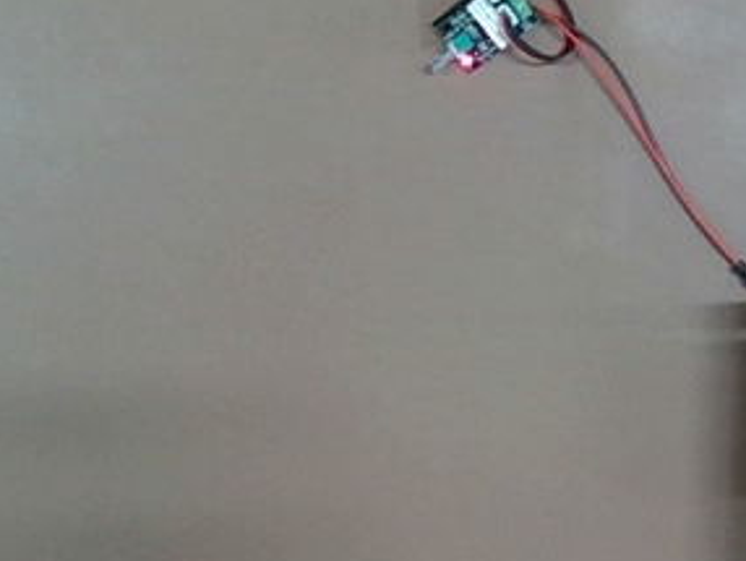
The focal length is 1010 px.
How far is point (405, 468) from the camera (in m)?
0.603
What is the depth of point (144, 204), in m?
0.579
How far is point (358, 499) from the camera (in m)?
0.604
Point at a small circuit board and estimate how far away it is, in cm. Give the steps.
Location: (483, 22)
Edges: (456, 5), (495, 55)
Size in the image = sqrt((495 - 456)^2 + (55 - 5)^2) = 63 px
True size ≈ 3.4 cm
Distance from the camera = focal length * true size / size in the image = 1010 * 3.4 / 63 = 54.5 cm
